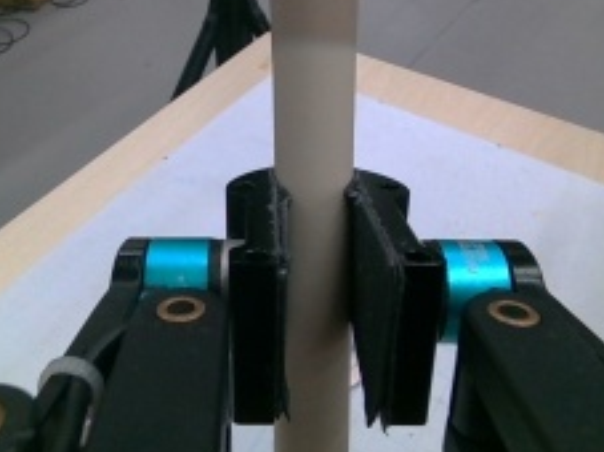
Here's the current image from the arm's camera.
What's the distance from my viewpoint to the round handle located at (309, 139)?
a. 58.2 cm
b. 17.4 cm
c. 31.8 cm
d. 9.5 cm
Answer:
d
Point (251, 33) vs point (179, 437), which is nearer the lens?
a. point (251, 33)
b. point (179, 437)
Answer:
b
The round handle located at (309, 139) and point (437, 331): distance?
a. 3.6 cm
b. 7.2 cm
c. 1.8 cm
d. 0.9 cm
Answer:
a
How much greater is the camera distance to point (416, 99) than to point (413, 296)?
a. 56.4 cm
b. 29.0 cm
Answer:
a
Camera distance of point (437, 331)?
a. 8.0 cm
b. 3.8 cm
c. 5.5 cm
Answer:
a
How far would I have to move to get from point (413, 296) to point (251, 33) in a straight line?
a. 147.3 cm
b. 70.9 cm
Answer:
a
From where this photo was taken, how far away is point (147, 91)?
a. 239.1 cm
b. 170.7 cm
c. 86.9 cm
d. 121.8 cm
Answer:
b
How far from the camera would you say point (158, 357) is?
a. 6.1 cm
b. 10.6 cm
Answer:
a
